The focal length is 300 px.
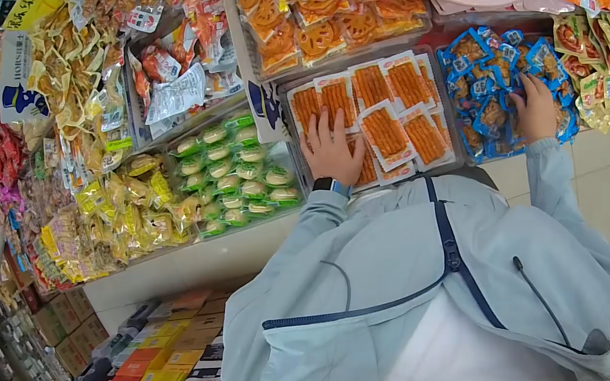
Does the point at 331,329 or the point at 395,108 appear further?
the point at 395,108

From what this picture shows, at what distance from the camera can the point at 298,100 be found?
56.6 centimetres

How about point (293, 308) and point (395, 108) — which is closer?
point (293, 308)

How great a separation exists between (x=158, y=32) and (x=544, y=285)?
0.784 m

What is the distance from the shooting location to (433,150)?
51.8 centimetres

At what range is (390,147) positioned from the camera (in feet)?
1.716

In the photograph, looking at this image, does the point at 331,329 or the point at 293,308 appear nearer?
the point at 331,329

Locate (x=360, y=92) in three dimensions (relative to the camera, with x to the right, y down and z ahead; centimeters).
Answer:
(9.8, -18.5, 53.6)

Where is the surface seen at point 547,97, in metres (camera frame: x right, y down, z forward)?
(0.406, -0.177, 0.374)

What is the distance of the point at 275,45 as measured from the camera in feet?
1.447

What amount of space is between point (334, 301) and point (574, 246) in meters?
0.236

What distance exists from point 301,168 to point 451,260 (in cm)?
39.9

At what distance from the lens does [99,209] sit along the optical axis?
23.44 inches

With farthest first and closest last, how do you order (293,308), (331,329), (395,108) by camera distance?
(395,108) > (293,308) > (331,329)

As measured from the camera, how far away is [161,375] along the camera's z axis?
904 mm

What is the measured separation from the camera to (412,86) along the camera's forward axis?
0.510 metres

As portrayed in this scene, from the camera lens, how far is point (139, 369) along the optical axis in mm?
991

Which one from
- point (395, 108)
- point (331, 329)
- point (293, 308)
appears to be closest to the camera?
point (331, 329)

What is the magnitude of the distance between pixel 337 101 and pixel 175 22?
1.413ft

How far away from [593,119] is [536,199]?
0.313m

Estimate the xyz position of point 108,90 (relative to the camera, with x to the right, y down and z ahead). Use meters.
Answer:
(-0.467, -0.236, 0.558)

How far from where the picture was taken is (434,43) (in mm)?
496

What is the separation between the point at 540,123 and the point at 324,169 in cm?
39.6
